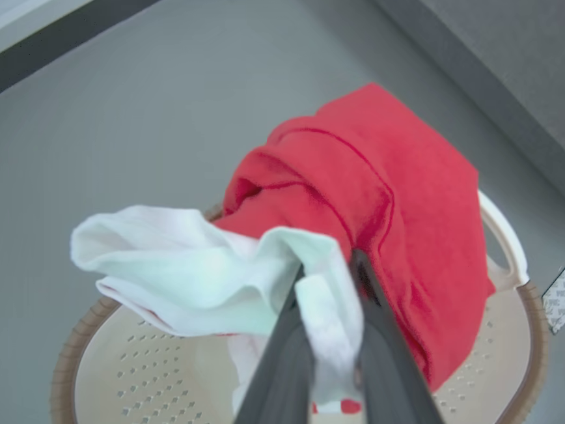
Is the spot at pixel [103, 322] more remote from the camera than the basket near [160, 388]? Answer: No.
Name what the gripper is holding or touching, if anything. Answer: A pale white cloth
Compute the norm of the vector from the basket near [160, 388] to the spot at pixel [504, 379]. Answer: Approximately 26.4 cm.
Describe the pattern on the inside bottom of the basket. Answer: Rows of small holes or dots
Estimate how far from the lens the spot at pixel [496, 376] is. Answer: Approximately 20.5 cm.
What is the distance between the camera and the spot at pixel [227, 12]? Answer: Approximately 48.4 cm.
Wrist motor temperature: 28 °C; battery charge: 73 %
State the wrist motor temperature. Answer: 28 °C
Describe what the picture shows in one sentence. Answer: A dark gripper holds a pale white cloth above a light-coloured basket with a red cloth in it, on a grey surface.
